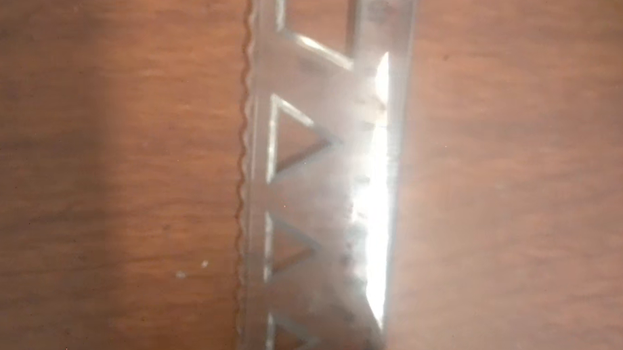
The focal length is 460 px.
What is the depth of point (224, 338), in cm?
9.5
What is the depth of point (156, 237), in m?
0.09
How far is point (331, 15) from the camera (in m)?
0.08
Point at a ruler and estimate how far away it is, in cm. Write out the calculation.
Pixel: (326, 93)
Endpoints: (245, 132), (401, 139)
Size in the image = sqrt((401 - 245)**2 + (139 - 132)**2) = 156 px
Actual size ~ 3.0 cm
Depth = focal length * actual size / size in the image = 460 * 3.0 / 156 = 8.8 cm
